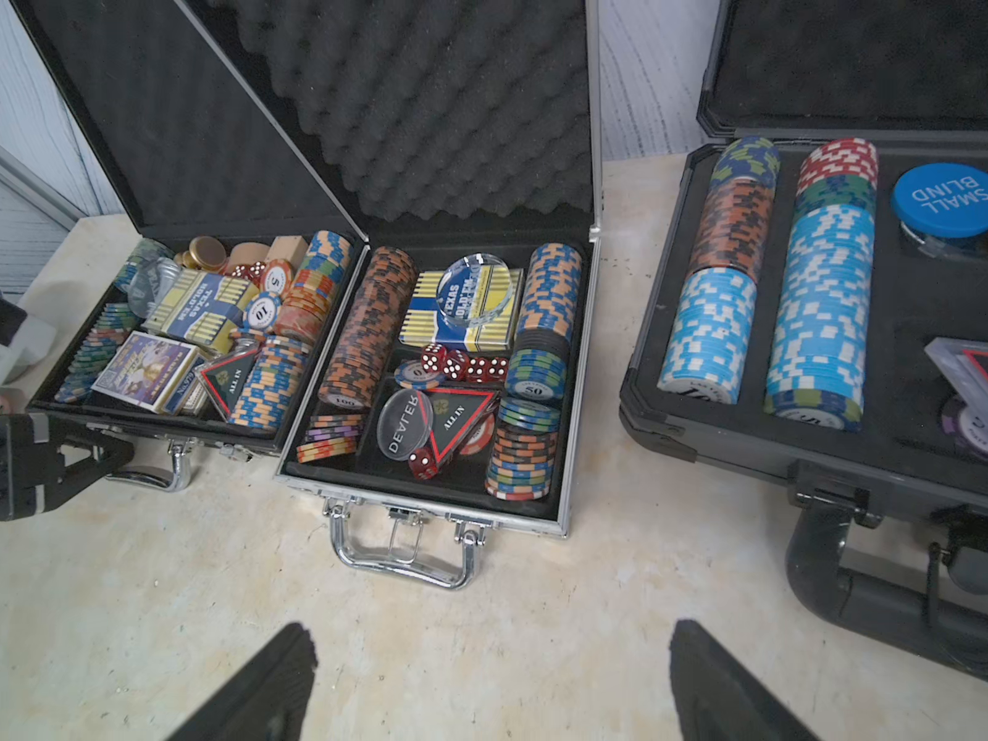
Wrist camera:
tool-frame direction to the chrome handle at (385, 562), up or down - down
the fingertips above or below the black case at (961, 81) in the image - below
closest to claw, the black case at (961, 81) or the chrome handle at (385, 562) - the chrome handle
